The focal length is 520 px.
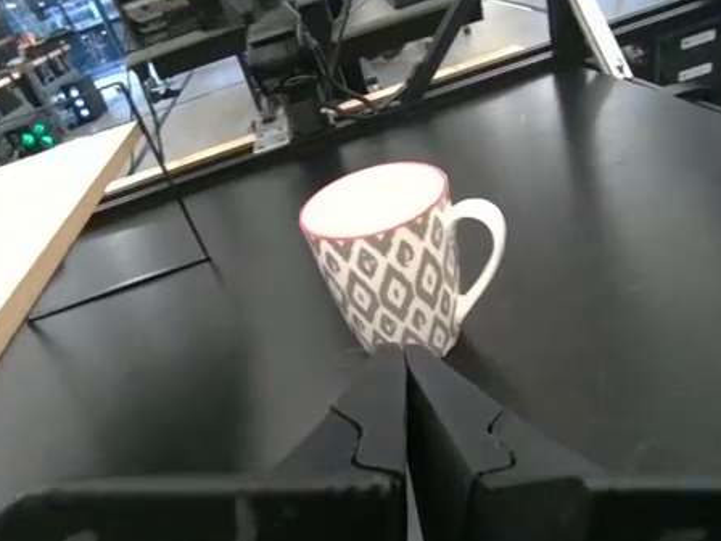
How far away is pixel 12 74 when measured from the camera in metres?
4.13

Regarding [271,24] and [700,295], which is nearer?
[700,295]

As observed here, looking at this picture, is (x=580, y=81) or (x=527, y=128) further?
(x=580, y=81)

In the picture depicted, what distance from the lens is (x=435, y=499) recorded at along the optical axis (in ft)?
0.25

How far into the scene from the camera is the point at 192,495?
0.113 ft

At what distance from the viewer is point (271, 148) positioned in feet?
2.34

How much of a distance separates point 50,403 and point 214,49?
0.88 m

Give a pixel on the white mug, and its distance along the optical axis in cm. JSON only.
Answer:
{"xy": [390, 276], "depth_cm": 27.2}

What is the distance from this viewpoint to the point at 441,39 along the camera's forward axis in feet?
2.24

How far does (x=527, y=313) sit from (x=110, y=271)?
45.5 cm

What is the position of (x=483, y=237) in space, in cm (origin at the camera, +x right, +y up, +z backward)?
(9.8, 2.6, -41.5)

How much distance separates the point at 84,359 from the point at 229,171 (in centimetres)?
35.3

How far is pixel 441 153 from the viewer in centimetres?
57.3

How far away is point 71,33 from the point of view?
4161 millimetres

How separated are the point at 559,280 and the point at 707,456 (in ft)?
0.48

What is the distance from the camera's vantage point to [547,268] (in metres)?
0.36

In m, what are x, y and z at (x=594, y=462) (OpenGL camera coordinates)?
(0.105, -0.087, -0.232)

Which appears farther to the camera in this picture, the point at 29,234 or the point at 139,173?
the point at 139,173
